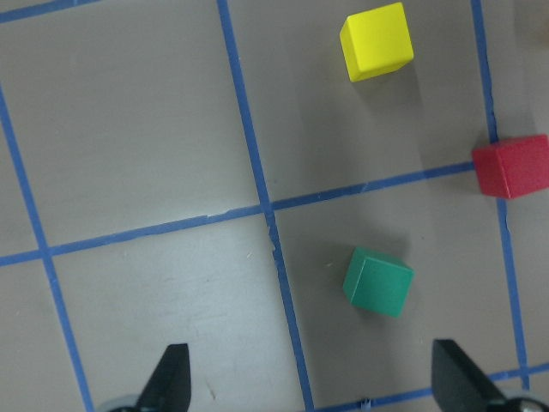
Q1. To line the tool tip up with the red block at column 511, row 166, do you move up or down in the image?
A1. Up

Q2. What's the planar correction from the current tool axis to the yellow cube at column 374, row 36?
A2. Right 7.3 centimetres and up 18.7 centimetres

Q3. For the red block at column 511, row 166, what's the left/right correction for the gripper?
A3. Right 20.2 centimetres

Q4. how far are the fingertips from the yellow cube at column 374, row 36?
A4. ~28.8 centimetres

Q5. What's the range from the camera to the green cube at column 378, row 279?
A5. ~37.2 centimetres

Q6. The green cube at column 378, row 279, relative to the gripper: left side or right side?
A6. Right

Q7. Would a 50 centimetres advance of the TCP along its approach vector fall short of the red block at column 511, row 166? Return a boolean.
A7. False

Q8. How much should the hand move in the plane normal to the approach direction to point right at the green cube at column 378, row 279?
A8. Right 8.3 centimetres and down 3.2 centimetres

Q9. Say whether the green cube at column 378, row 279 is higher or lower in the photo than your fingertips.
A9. Higher

